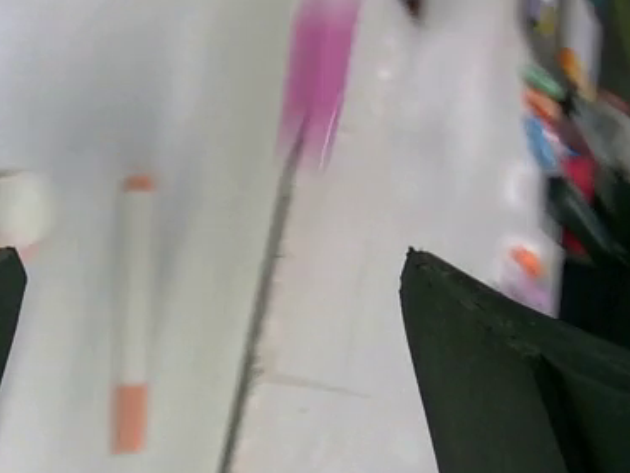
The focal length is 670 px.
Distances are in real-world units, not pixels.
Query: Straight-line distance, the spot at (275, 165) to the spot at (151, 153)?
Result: Roughly 98 millimeters in a straight line.
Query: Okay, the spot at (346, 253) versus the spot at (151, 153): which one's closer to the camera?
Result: The spot at (151, 153) sits closer.
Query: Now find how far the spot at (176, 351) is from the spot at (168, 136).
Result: That's roughly 105 millimeters.
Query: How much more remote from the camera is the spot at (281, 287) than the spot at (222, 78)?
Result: My estimate is 52 millimeters.
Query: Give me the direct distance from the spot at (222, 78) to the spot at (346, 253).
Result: Looks like 160 millimeters.
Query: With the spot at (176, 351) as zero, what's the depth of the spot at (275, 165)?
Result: It's 58 millimeters deeper.
